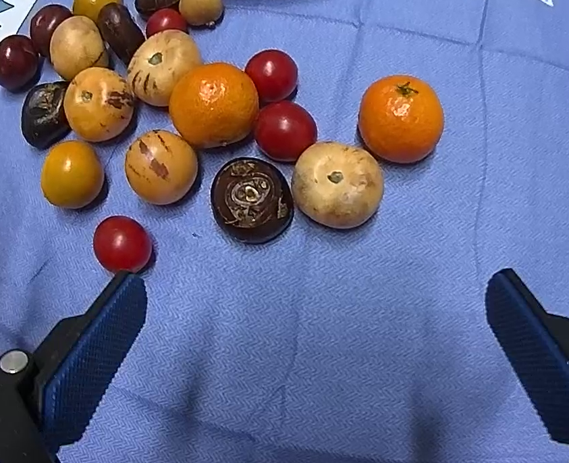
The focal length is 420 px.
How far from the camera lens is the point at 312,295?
0.678ft

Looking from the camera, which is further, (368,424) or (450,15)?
(450,15)

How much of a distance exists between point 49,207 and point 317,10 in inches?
8.56

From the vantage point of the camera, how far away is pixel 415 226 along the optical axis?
209 mm

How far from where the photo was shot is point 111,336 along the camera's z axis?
9.4 centimetres

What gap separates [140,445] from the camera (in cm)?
19.4

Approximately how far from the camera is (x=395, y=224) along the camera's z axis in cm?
21.1

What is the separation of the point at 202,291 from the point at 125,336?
0.109m

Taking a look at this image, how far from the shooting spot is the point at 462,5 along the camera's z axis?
0.239m

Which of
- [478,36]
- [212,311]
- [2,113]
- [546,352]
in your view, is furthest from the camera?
[2,113]

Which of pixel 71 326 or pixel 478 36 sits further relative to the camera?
pixel 478 36

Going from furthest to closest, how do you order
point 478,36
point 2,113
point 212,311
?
point 2,113
point 478,36
point 212,311

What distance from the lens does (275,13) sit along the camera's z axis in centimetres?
24.9

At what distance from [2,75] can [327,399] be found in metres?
0.298

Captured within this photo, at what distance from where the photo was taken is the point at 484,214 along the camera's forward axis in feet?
0.677

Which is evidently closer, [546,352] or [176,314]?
[546,352]

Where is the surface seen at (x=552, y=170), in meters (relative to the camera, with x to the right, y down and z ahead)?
(0.158, -0.030, 0.207)

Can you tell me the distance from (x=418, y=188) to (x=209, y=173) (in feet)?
0.377

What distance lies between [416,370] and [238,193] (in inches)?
4.88

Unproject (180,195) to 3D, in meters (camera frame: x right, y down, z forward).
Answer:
(-0.054, -0.017, 0.210)

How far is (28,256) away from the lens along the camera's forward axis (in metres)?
0.225

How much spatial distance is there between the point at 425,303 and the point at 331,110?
4.69 inches

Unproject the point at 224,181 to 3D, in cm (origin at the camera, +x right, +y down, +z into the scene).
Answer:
(-3.0, -2.4, 20.2)
